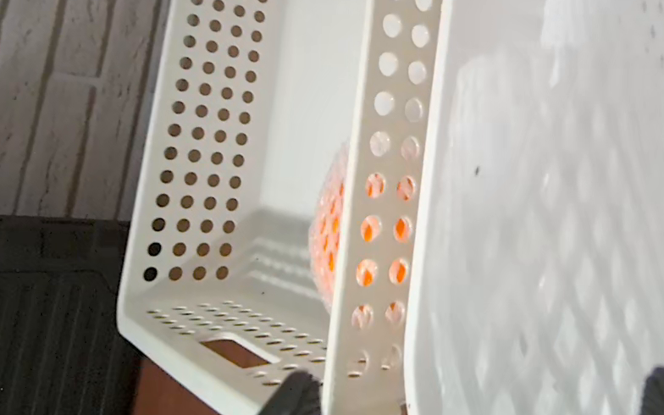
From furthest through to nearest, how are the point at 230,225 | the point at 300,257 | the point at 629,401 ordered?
the point at 230,225 → the point at 300,257 → the point at 629,401

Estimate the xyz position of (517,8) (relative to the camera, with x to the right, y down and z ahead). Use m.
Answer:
(0.068, -0.069, 0.198)

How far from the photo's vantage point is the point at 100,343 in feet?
1.979

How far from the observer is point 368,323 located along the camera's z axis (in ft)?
0.698

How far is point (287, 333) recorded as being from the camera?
1.173 ft

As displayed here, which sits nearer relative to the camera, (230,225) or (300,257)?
(300,257)

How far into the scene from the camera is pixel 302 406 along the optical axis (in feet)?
0.321

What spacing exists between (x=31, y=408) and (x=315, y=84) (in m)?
0.370

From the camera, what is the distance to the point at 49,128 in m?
0.669

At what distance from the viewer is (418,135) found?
0.217 meters

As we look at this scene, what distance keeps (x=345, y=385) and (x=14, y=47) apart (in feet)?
1.872

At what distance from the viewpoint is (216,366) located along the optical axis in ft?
1.053

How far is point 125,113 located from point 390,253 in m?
0.552

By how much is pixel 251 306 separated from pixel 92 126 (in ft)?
1.204

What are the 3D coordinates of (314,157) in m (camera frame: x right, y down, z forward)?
(-0.009, -0.032, 0.388)

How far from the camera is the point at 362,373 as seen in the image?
0.214m

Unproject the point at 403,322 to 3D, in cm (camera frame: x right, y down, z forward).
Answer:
(2.7, 3.7, 21.3)

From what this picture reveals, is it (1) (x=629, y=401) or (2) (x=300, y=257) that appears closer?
(1) (x=629, y=401)

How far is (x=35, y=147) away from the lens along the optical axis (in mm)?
668

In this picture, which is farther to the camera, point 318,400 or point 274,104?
point 274,104

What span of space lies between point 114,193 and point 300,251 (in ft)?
1.241

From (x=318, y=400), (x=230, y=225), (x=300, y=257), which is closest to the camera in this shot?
(x=318, y=400)

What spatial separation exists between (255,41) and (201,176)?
0.096 m
